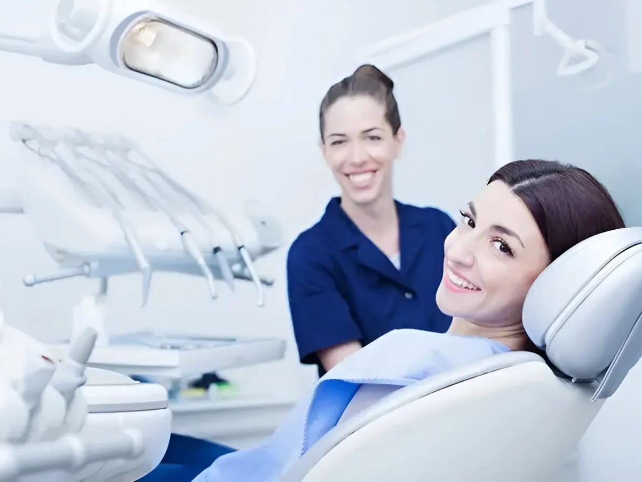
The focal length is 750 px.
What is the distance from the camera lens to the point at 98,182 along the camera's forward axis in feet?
4.98

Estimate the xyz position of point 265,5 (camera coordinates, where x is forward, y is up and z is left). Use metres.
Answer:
(1.67, 0.53, 0.12)

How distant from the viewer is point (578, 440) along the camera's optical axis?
0.92m

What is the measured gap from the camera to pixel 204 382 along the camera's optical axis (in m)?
1.54

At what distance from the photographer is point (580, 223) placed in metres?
0.91

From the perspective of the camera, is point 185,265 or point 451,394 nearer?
point 451,394

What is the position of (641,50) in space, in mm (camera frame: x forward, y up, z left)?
(1546, 397, -669)

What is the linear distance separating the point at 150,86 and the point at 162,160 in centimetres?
16

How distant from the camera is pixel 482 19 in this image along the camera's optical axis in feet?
5.47

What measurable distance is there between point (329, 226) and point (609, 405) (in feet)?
2.23

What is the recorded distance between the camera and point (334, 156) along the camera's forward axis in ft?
5.46

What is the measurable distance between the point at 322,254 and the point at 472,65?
1.83 feet

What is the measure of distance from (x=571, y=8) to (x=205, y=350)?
107cm

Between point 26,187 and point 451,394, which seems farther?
point 26,187

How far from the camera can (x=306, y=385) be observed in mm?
1644

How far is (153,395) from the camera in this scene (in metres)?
1.16

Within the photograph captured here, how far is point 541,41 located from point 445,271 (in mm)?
834

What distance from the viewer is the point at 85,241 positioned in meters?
1.48

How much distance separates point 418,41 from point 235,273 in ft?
2.25

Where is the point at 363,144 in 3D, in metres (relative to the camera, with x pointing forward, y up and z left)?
(1.64, 0.21, -0.09)
